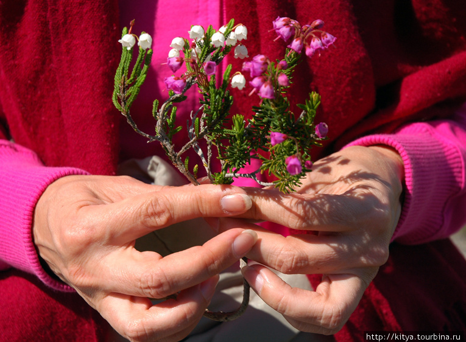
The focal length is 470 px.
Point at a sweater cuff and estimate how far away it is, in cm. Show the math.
Location: (423, 181)
Opposite edges: (415, 123), (431, 240)
Apparent size = sqrt((431 - 415)**2 + (240 - 123)**2) = 118 px
Real size ~ 6.3 cm
Depth = focal length * real size / apparent size = 470 * 6.3 / 118 = 25.1 cm
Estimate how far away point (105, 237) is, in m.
0.182
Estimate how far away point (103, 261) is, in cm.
18.5
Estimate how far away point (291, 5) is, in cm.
25.6
